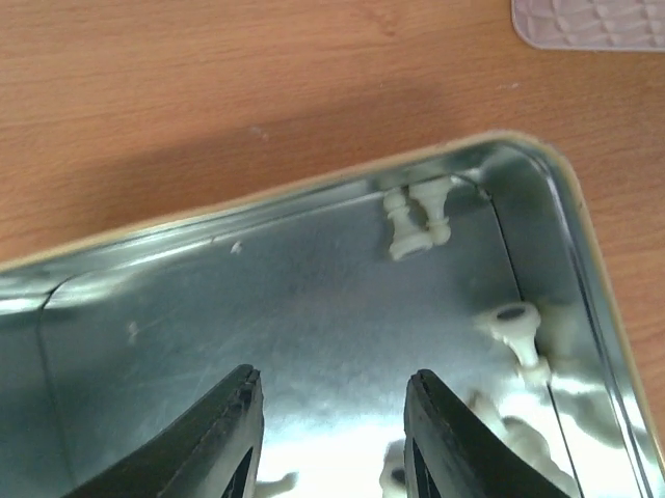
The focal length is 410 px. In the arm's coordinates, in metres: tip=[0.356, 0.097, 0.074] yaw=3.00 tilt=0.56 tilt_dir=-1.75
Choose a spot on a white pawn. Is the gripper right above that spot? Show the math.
White pawn: at (409, 239)
Where the gripper would land: (336, 344)
Error right in the picture: about 0.027 m
Error up in the picture: about 0.039 m
Picture right, in the arm's axes = (cos(yaw), sin(yaw)) = (cos(3.00), sin(3.00)) = (-0.990, 0.141)
Picture up, in the arm's axes = (-sin(yaw), cos(yaw)) = (-0.141, -0.990)
Move = error right * picture right + error up * picture up = 0.027 * (-0.990, 0.141) + 0.039 * (-0.141, -0.990) = (-0.032, -0.035) m
Goal = tip + move = (0.356, 0.097) + (-0.032, -0.035) = (0.324, 0.062) m
Distance to move = sqrt((-0.032)^2 + (-0.035)^2) = 0.047 m
Lined up (within 0.02 m)? 0.047 >= 0.02, so no
